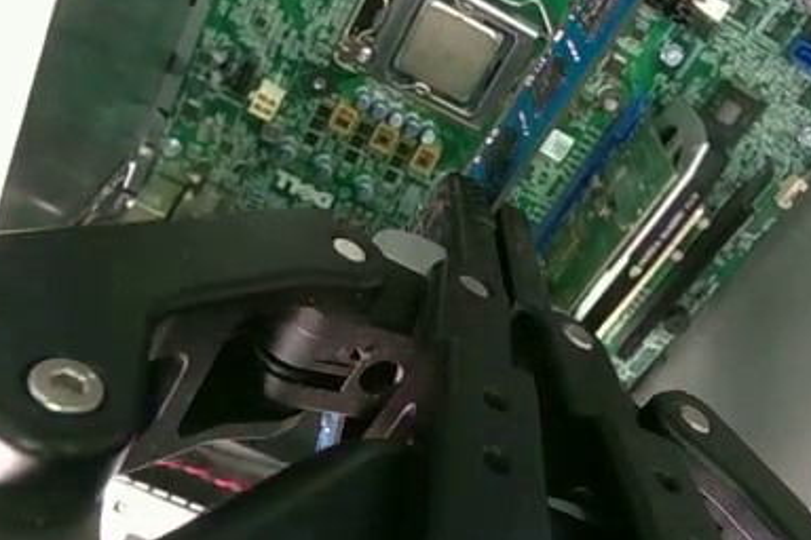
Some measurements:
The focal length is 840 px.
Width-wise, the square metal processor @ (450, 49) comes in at 3 centimetres.
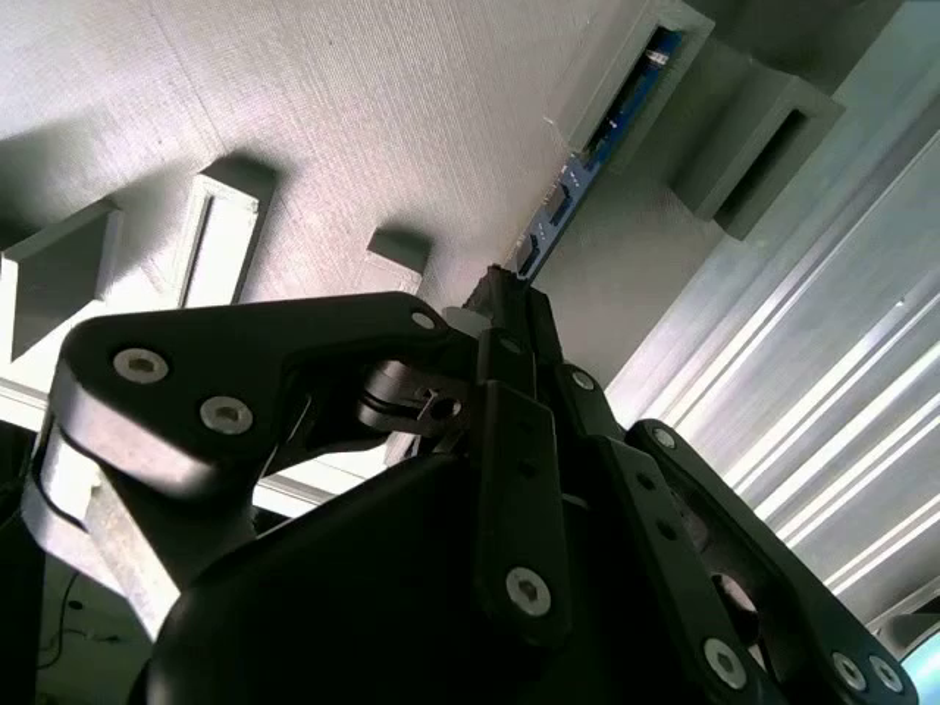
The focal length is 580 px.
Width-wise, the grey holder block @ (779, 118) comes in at 2 centimetres.
